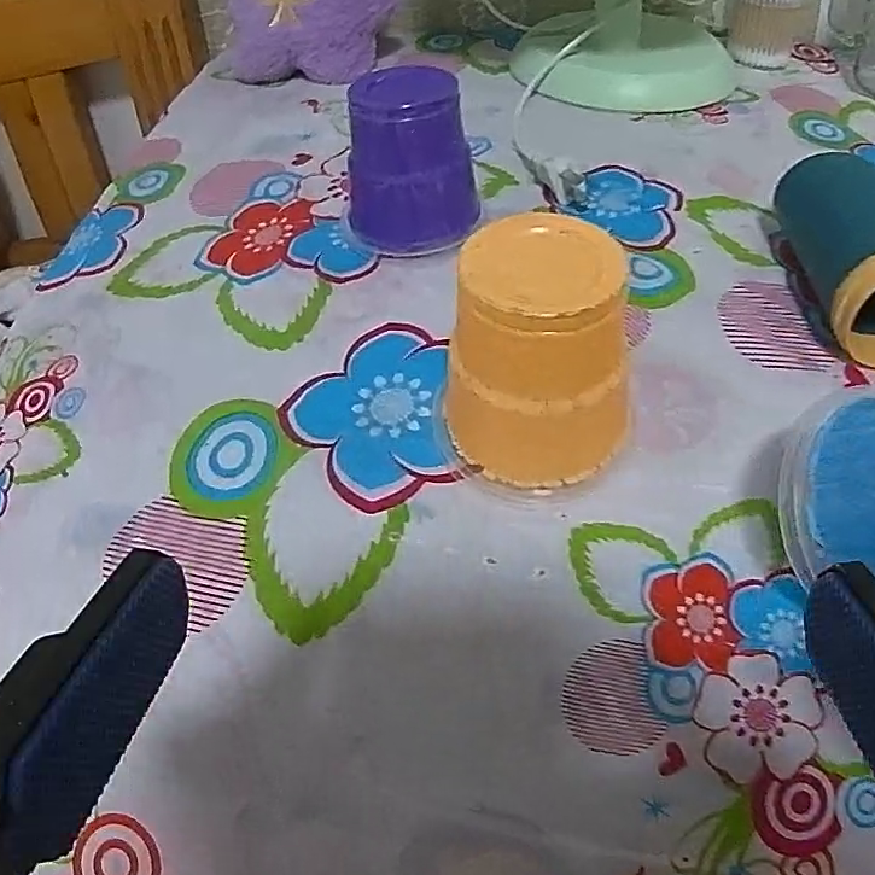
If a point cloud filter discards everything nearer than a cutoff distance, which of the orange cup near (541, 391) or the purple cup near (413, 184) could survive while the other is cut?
the purple cup
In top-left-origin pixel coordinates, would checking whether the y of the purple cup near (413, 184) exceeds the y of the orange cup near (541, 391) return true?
no
